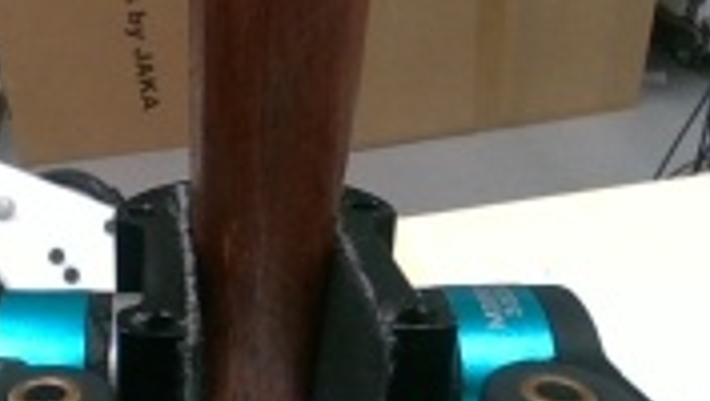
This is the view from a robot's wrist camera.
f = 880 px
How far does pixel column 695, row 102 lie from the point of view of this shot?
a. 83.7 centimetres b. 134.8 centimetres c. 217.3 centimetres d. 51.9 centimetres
c
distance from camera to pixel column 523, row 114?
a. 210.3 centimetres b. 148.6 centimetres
a
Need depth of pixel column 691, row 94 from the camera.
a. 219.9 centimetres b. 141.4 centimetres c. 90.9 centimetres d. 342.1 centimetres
a
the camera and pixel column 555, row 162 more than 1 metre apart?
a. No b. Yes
b
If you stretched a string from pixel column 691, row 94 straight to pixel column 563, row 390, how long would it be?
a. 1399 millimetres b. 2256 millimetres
b
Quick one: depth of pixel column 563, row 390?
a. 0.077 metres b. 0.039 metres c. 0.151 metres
a
